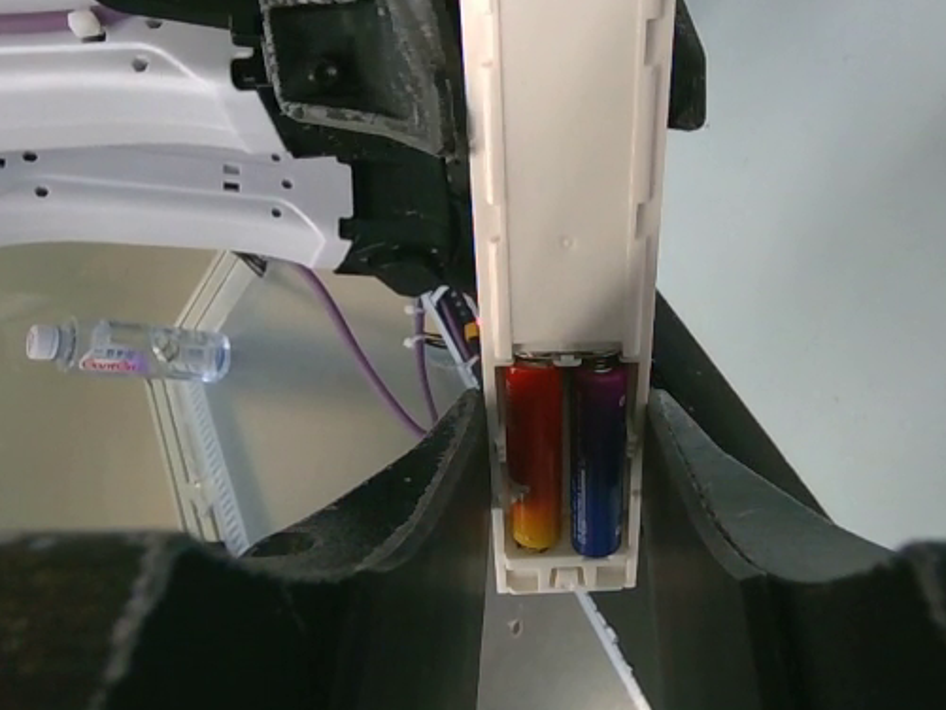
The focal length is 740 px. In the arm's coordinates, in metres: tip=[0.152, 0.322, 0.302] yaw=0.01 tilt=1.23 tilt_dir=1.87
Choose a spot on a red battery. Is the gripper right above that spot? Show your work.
Red battery: at (535, 384)
Spot straight below the gripper: (568, 401)
Error right in the picture: about 0.007 m, ignoring height (the point only appears left of the landing spot because of the viewpoint)
Error up in the picture: about 0.000 m
Picture right, in the arm's axes = (cos(yaw), sin(yaw)) = (cos(0.01), sin(0.01)) = (1.000, 0.010)
Picture up, in the arm's axes = (-sin(yaw), cos(yaw)) = (-0.010, 1.000)
Move = error right * picture right + error up * picture up = 0.007 * (1.000, 0.010) + 0.000 * (-0.010, 1.000) = (0.007, 0.000) m
Goal = tip + move = (0.152, 0.322) + (0.007, 0.000) = (0.159, 0.322) m
Distance to move = sqrt(0.007^2 + 0.000^2) = 0.007 m
Lined up (within 0.02 m)? 0.007 < 0.02, so yes
